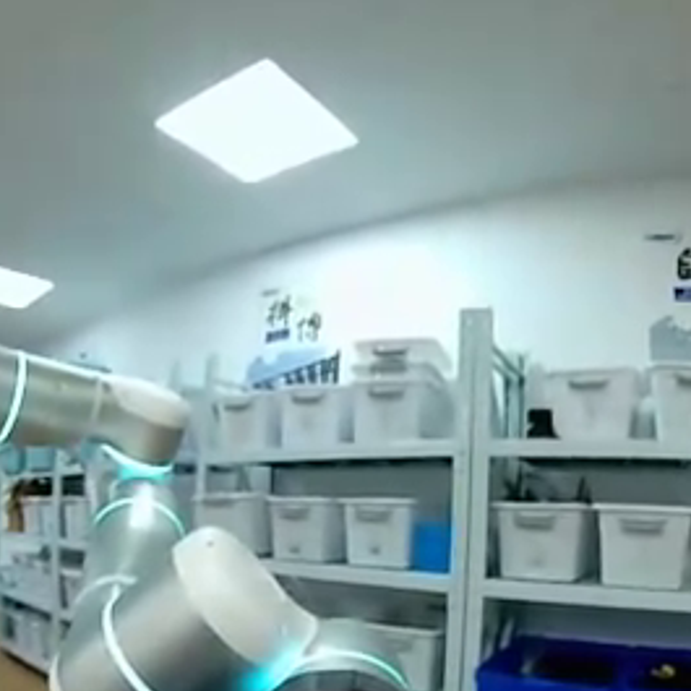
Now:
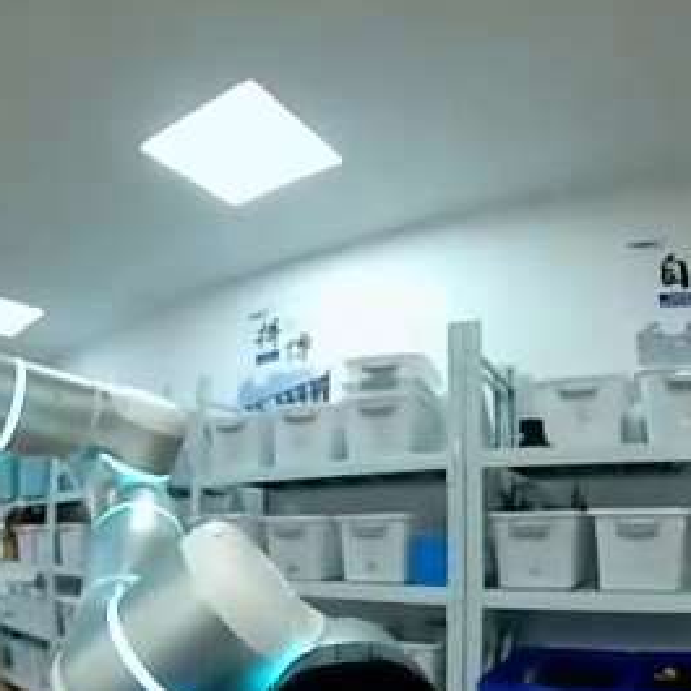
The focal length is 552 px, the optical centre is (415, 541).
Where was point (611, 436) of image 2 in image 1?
[619, 431]
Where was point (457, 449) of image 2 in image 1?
[465, 437]
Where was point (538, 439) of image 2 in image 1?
[546, 429]
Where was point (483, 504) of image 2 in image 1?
[488, 493]
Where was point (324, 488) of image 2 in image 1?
[331, 470]
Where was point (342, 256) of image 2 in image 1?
[356, 237]
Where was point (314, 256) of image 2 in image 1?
[328, 236]
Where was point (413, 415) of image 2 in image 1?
[421, 401]
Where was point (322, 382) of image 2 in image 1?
[331, 362]
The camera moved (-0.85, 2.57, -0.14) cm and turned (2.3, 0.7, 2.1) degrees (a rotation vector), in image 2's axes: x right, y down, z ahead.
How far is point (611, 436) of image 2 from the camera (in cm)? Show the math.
Same point in image 1: (619, 431)
Lens distortion: too large to triangulate
Estimated depth: about 156.2 cm
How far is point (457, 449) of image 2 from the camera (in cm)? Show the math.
Same point in image 1: (465, 437)
Lens distortion: small
Without the rotation = (465, 437) rotated by (-2.3, -0.7, -2.1) degrees = (454, 458)
Disparity in y = 458 - 449 = 9 px, too small to triangulate
Estimated depth: about 165.1 cm
